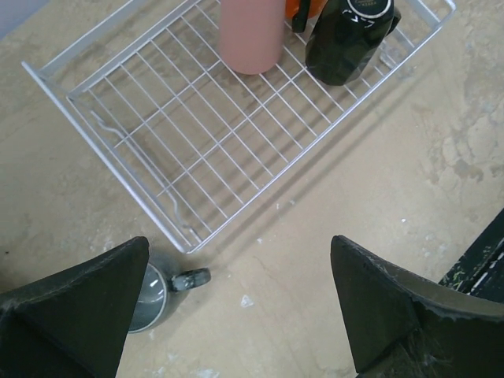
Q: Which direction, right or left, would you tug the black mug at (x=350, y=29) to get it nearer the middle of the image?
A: left
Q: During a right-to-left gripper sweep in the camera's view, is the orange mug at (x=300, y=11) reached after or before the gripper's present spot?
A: before
